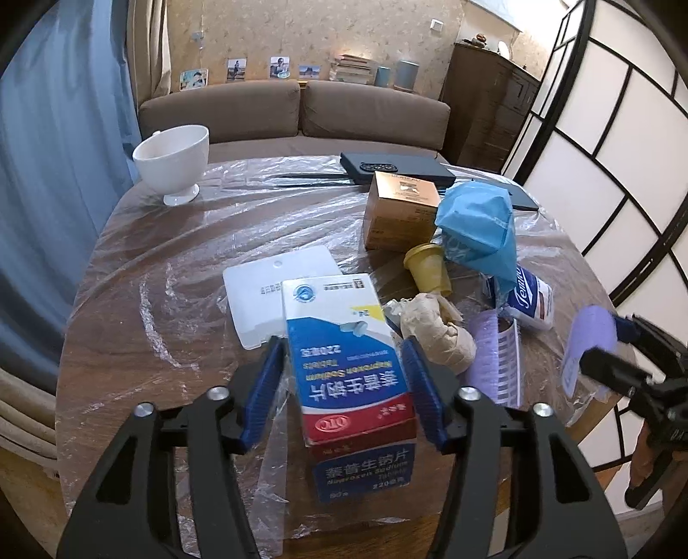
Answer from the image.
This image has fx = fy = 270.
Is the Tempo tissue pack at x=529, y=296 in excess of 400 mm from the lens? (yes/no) no
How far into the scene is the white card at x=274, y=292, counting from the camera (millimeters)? 165 mm
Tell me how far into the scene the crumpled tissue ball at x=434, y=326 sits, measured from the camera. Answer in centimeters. 14.1 cm
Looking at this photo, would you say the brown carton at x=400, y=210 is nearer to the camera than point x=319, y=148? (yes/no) yes
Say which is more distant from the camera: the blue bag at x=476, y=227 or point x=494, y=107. point x=494, y=107
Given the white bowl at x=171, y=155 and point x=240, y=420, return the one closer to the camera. point x=240, y=420
